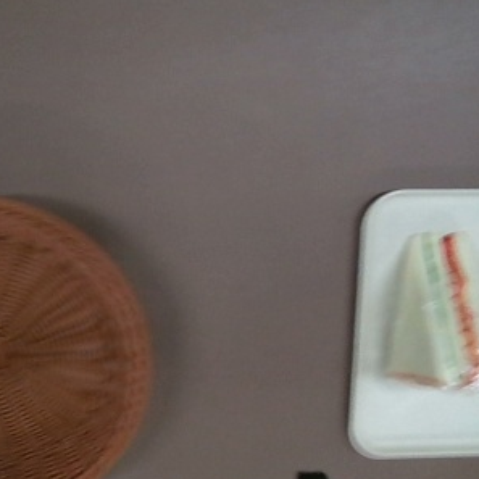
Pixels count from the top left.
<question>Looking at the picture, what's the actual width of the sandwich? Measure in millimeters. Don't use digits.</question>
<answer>Seventy-two millimetres.</answer>
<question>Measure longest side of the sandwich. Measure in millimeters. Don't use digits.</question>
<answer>One hundred forty-two millimetres.</answer>
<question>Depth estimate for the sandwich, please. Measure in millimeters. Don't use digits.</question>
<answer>Five hundred eighty millimetres.</answer>
